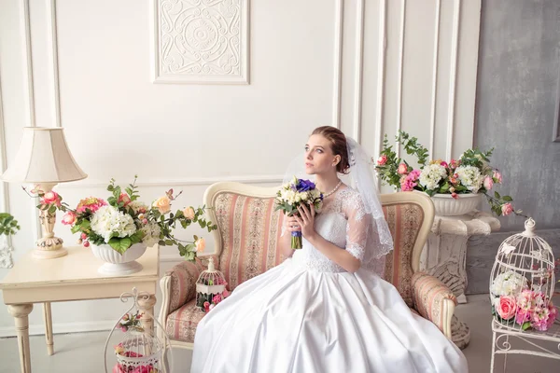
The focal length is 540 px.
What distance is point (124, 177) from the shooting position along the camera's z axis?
149 inches

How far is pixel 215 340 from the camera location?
2.65 metres

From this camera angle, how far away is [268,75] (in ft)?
12.8

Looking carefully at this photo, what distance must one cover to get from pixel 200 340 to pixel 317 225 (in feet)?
2.75

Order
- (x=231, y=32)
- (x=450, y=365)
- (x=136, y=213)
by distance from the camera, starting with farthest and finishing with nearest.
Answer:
(x=231, y=32)
(x=136, y=213)
(x=450, y=365)

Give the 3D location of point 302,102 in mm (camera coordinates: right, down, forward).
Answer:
(168, -622, 4000)

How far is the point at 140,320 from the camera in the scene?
9.50ft

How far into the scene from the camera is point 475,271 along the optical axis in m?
4.75

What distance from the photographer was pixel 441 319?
2684mm

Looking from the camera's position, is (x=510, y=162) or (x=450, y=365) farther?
(x=510, y=162)

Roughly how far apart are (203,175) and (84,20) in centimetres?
130

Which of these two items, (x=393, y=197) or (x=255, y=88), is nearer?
(x=393, y=197)

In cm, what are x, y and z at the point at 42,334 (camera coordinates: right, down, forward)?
(-169, 105, 387)

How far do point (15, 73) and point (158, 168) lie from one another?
1096mm

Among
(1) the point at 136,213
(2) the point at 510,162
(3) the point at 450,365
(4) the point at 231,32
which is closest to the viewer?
(3) the point at 450,365

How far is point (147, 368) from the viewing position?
8.09 ft

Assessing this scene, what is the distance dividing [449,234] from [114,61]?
261 centimetres

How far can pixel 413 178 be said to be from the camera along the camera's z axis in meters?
3.68

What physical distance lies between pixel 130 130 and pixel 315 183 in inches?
59.5

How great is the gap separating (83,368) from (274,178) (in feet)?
5.93

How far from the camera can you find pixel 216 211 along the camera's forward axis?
3.36 m

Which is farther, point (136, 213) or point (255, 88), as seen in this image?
point (255, 88)

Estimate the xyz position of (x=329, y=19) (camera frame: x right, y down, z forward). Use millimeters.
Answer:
(356, -1219, 3951)
